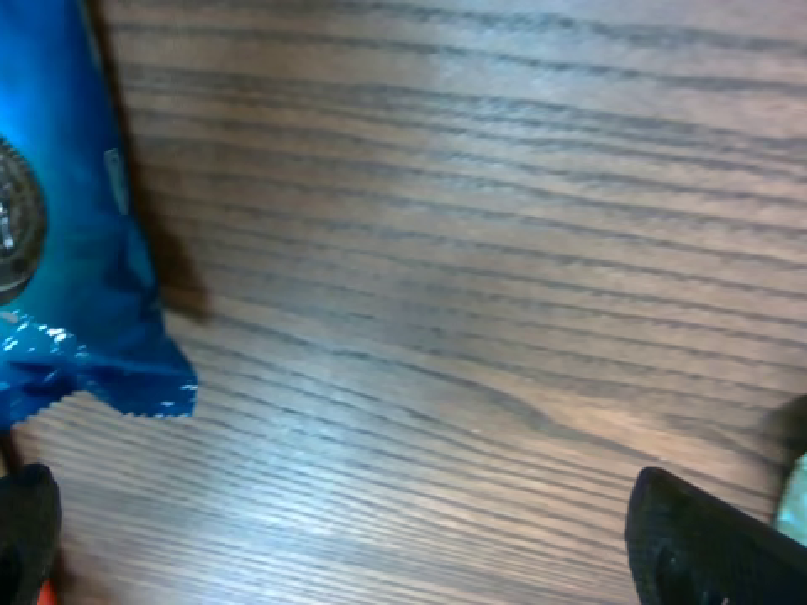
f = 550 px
Operator: For the green packet located at [806, 513] to come early in a sideways sweep across the picture, which side should the sweep start on, left or right?
Options: left | right
Robot: right
Operator: If the image gets a direction arrow showing which way the gripper must move to reach the green packet located at [806, 513], does it point right or left?
Options: left | right
Robot: right
